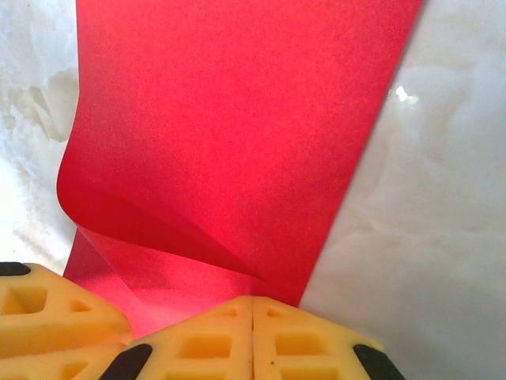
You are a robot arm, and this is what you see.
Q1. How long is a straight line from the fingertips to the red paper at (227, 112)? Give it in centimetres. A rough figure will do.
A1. 6 cm.

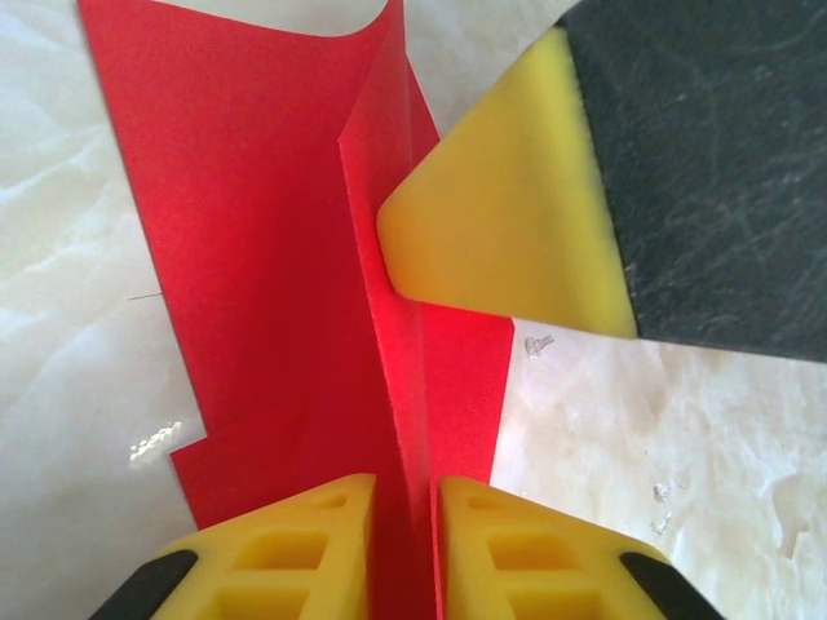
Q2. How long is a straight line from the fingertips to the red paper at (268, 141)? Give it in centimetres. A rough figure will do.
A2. 9 cm.

